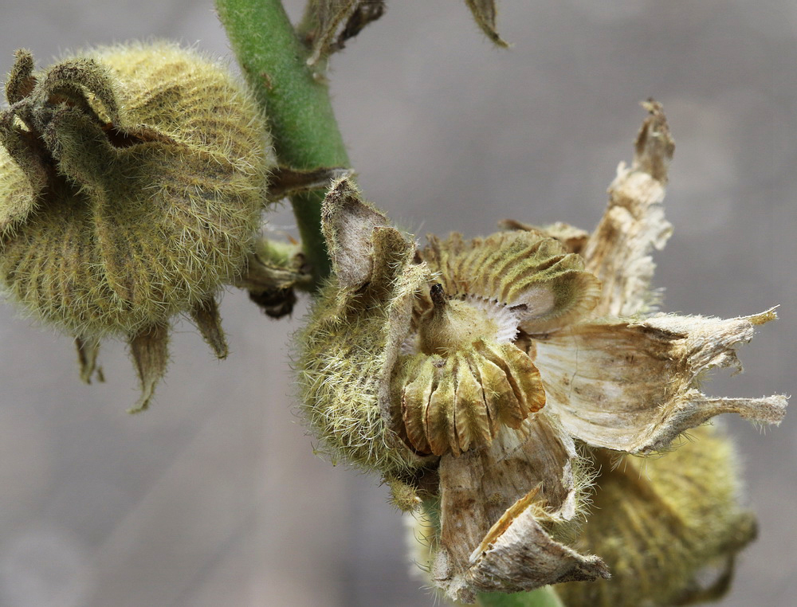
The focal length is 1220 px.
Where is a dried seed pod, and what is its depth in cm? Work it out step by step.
Location: (482, 337)
Edge pixels: (417, 452), (541, 233)
Size in the image = √((541 - 417)² + (452 - 233)²) = 252 px
Real size ≈ 1.9 cm
Depth = focal length · real size / size in the image = 1220 · 1.9 / 252 = 9.2 cm
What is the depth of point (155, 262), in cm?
9.4
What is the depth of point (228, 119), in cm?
9.7
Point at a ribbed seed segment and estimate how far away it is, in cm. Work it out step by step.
Location: (514, 276)
Edge pixels: (420, 256), (598, 294)
Size in the image = √((598 - 420)² + (294 - 256)²) = 182 px
Real size ≈ 1.5 cm
Depth = focal length · real size / size in the image = 1220 · 1.5 / 182 = 10.1 cm
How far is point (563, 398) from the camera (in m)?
0.097
